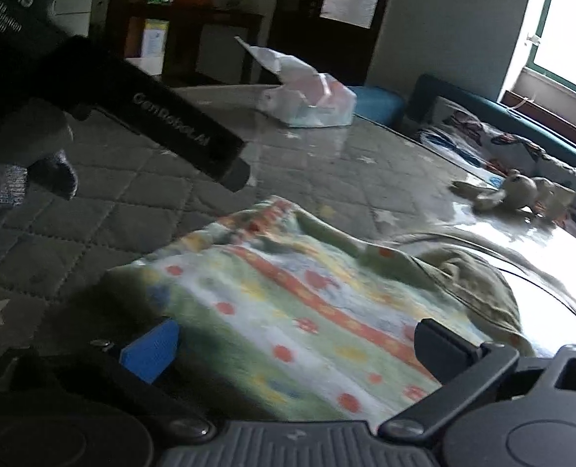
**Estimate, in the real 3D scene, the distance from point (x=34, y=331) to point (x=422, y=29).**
Around 2112mm

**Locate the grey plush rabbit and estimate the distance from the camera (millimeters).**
Can't see any grey plush rabbit

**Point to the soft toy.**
Not found

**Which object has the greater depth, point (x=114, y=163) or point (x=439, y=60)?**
Point (x=439, y=60)

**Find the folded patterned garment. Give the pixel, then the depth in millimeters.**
(x=296, y=306), 191mm

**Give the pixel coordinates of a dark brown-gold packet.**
Not in frame

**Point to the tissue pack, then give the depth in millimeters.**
(x=310, y=98), 488mm

